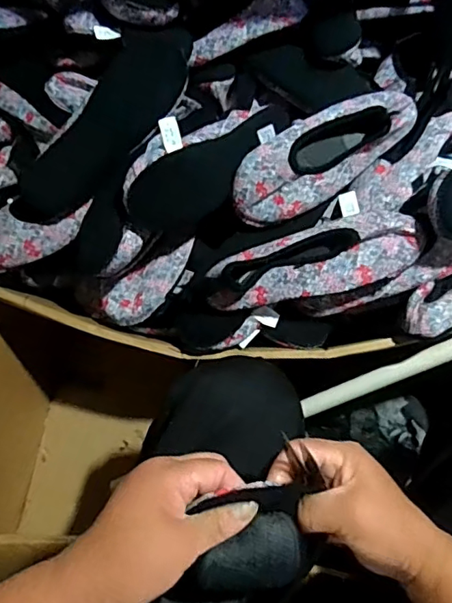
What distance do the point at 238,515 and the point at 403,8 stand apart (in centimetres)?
76.3

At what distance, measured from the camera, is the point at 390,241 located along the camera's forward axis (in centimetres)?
59.7

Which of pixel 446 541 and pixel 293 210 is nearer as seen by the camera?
pixel 446 541

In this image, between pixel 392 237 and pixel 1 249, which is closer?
pixel 392 237

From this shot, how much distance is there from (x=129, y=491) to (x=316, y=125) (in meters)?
0.487

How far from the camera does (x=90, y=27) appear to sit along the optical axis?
2.405 ft

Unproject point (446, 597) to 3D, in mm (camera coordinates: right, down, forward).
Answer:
(144, 192, 335)

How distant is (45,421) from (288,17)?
723mm

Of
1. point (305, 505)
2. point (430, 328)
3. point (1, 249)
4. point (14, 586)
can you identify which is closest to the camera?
point (14, 586)

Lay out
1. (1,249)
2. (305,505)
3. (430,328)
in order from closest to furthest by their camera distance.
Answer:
(305,505), (430,328), (1,249)

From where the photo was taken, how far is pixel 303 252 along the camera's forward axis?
60.9 centimetres

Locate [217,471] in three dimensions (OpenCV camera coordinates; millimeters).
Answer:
(-5, 110, 345)

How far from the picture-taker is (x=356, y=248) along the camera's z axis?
1.964ft

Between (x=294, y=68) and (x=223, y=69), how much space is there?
101 millimetres

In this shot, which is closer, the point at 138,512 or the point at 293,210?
the point at 138,512

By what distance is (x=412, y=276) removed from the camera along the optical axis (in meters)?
0.617

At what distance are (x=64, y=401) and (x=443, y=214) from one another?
2.263 ft

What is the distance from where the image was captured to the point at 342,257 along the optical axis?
0.601 meters

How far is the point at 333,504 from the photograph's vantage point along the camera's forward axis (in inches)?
13.40

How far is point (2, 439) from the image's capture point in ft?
2.673

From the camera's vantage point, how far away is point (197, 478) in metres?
0.338

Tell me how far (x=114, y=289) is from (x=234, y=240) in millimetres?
171

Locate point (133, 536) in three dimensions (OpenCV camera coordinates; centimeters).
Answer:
(-5.2, 13.4, 30.9)
